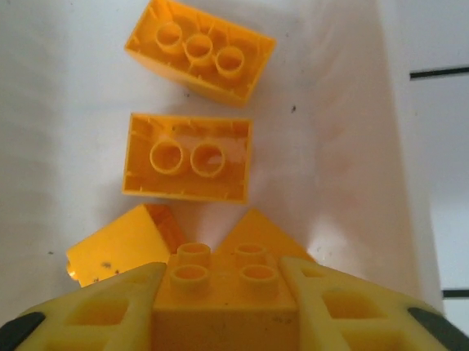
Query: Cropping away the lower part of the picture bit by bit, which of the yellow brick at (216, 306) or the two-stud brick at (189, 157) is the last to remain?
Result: the two-stud brick
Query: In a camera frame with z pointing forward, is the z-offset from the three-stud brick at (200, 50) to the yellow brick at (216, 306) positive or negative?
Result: negative
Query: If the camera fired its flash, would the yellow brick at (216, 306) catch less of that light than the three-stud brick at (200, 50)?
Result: no
